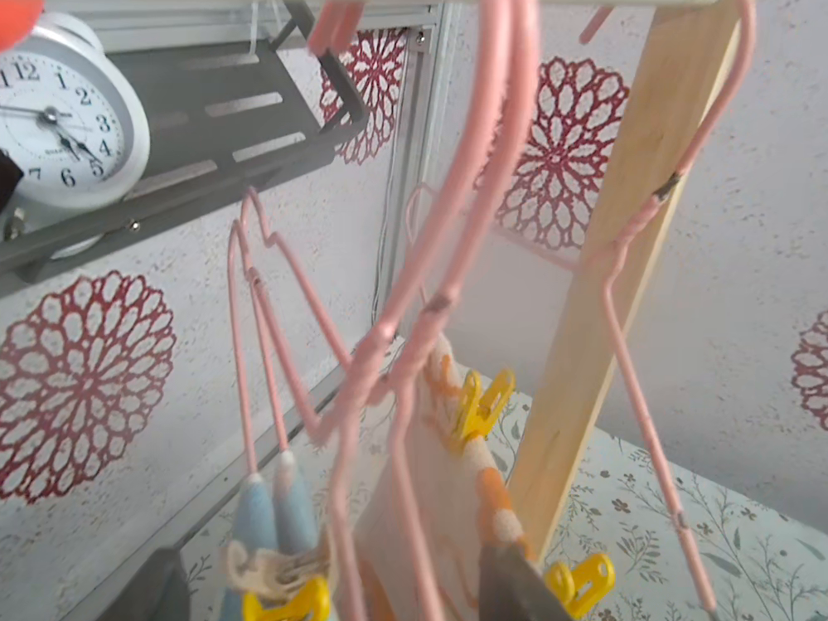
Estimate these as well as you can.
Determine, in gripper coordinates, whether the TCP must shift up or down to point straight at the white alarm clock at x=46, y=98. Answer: up
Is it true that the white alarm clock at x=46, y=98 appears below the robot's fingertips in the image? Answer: no
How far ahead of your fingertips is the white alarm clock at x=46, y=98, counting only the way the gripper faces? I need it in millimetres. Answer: 175 millimetres
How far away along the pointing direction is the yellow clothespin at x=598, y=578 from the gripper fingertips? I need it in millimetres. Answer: 80 millimetres
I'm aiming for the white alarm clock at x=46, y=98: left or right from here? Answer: left
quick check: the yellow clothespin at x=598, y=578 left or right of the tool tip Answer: right
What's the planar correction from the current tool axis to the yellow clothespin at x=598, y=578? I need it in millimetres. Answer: right 100 millimetres / down 118 millimetres
